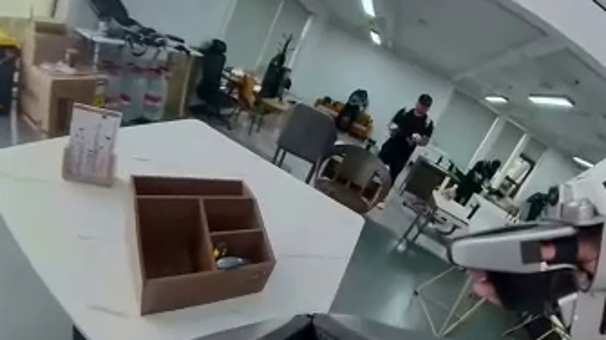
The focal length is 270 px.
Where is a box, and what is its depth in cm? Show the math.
Position in the image: (183, 217)
Opposite edges: (136, 245), (266, 237)
Apparent size = sqrt((266 - 136)**2 + (245 - 237)**2) = 130 px
True size ~ 20.3 cm
Depth = focal length * true size / apparent size = 270 * 20.3 / 130 = 42.2 cm
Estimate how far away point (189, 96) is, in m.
3.727
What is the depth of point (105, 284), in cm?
31.7
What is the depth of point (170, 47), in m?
2.328
